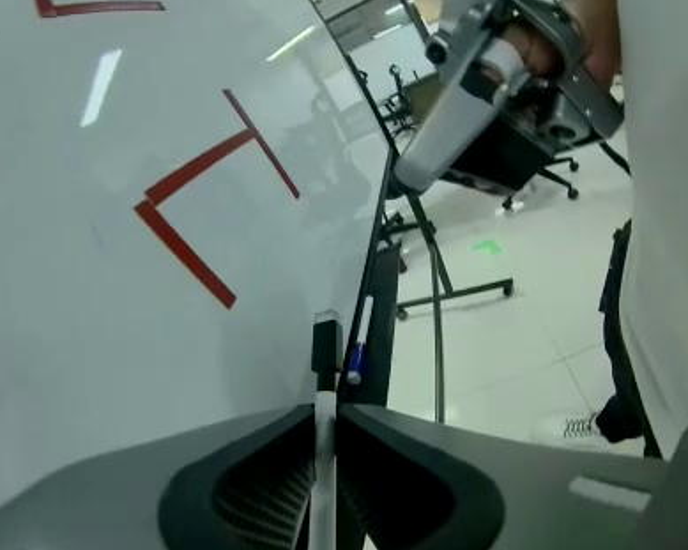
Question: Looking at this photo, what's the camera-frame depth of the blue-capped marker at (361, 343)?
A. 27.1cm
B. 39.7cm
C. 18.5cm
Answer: A. 27.1cm

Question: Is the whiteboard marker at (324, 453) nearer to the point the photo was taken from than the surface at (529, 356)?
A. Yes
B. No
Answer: A. Yes

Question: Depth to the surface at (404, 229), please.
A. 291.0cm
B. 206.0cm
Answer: B. 206.0cm

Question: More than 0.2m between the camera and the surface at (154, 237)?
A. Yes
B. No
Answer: B. No

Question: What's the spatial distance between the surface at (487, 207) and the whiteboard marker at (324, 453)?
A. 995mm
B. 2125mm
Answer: B. 2125mm

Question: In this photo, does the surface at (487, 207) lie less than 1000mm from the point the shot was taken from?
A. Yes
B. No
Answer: B. No

